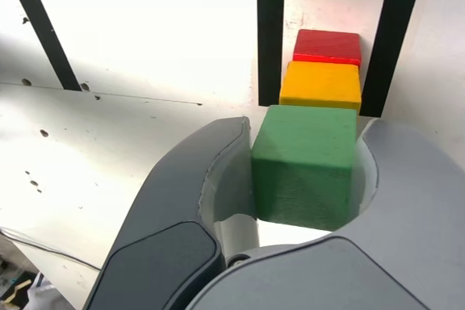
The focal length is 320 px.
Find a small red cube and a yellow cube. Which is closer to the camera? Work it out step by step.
Small red cube: at (316, 46), depth ≈ 19.3 cm
Yellow cube: at (313, 84), depth ≈ 16.4 cm
Comparison: 16.4 < 19.3
Closer to the camera: yellow cube
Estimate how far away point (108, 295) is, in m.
0.063
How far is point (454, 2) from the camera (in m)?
0.184
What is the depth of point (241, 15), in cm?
21.6
